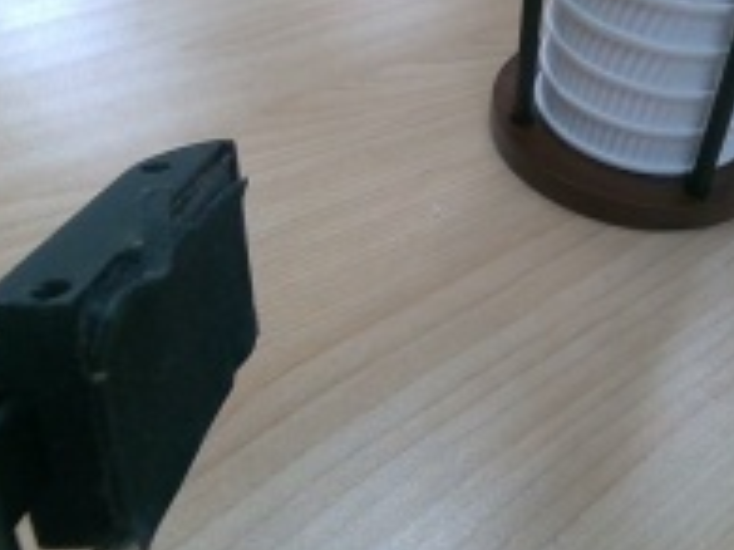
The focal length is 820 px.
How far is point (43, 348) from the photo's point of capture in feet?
0.25

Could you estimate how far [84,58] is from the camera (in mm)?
327

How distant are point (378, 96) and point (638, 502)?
0.18 metres

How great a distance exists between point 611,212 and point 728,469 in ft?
0.29

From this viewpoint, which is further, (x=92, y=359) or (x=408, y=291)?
(x=408, y=291)

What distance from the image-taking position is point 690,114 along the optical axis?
23.5 cm

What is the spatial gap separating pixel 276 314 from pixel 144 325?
15.4 cm

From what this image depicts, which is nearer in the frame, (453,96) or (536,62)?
(536,62)

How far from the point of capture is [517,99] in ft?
0.88

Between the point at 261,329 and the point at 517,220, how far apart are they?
8.7 centimetres

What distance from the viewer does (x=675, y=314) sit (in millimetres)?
230

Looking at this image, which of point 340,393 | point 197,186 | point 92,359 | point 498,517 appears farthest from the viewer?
point 340,393

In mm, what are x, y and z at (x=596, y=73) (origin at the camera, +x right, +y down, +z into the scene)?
(70, -61, 239)

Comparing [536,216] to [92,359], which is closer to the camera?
[92,359]

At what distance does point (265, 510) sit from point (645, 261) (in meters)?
0.13

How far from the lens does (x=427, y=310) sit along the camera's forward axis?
0.771 ft

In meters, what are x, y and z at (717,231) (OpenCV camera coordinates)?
(0.114, -0.014, 0.252)

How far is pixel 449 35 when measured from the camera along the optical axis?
33.6cm

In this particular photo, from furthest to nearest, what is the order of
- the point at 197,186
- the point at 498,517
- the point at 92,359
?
1. the point at 498,517
2. the point at 197,186
3. the point at 92,359

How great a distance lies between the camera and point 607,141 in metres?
0.25

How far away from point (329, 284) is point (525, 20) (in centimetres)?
10.1

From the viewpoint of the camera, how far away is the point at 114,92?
311mm

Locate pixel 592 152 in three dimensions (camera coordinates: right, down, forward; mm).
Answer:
(74, -40, 258)
